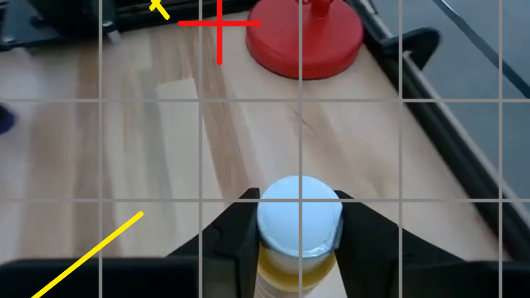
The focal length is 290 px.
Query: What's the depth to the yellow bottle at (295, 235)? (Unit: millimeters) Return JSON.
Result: {"estimate_mm": 83}
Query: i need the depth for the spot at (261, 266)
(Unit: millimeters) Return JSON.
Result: {"estimate_mm": 98}
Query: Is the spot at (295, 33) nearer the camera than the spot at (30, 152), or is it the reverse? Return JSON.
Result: {"estimate": "spot at (30, 152)"}
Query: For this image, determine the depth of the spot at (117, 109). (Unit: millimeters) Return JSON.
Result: {"estimate_mm": 318}
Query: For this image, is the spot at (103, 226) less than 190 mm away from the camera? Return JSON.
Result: {"estimate": false}
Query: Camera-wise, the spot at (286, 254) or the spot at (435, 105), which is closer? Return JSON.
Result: {"estimate": "spot at (286, 254)"}
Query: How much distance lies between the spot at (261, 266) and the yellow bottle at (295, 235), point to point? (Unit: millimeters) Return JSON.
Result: {"estimate_mm": 24}
